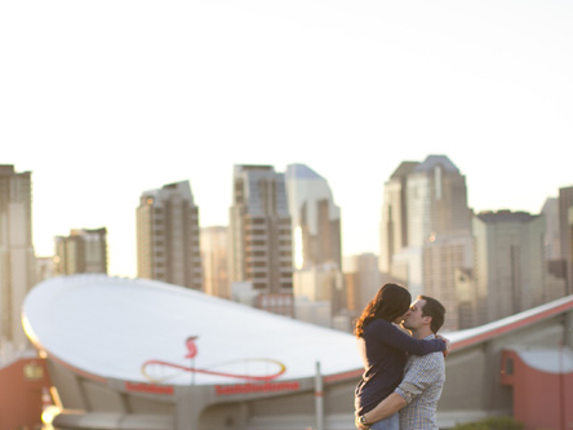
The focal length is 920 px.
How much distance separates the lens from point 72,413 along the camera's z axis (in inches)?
1614

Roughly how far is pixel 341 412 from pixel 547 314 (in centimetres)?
898

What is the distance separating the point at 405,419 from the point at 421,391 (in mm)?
240

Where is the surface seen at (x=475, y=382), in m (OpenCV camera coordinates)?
(7.57, 6.74, 36.77)

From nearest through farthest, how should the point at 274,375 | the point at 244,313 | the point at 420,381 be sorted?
the point at 420,381
the point at 274,375
the point at 244,313

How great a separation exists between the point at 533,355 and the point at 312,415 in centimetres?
903

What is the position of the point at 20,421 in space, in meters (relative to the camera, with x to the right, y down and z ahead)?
(-12.87, 9.97, 43.70)

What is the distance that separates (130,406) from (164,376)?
2.37 metres

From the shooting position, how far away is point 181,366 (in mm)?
38594

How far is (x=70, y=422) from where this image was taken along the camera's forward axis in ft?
131

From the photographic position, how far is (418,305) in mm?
6038

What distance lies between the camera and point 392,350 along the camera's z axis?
232 inches

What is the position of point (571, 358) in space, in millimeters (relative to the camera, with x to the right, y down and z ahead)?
(11079, 5599, 35898)

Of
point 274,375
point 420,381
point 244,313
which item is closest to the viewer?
point 420,381

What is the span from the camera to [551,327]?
36.8 metres

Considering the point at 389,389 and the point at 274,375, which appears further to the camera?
the point at 274,375

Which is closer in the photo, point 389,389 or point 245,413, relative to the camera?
point 389,389

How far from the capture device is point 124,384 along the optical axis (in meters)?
36.6

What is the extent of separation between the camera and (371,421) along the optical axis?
18.9ft

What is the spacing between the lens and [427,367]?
5747 mm

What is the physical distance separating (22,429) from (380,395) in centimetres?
4119

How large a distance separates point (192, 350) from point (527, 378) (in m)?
13.9

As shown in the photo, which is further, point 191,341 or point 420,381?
point 191,341
